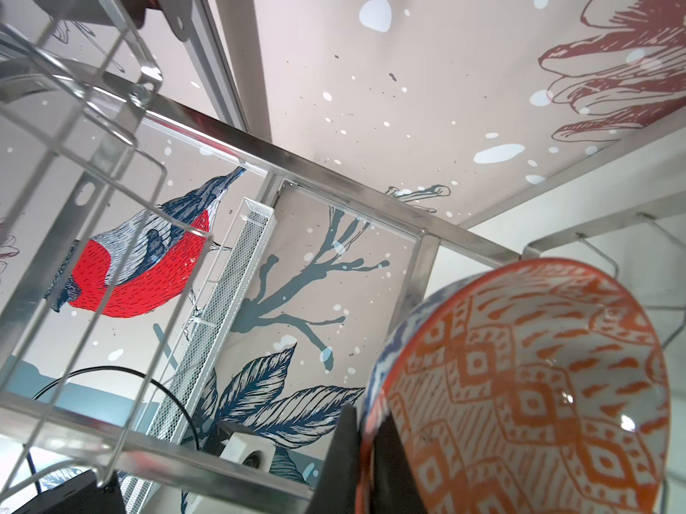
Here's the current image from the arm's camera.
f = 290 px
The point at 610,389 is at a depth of 10.9 cm.
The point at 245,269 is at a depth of 54.0 cm.
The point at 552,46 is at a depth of 22.0 cm.
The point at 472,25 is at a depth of 23.6 cm.
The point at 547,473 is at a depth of 11.7 cm.
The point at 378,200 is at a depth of 17.4 cm.
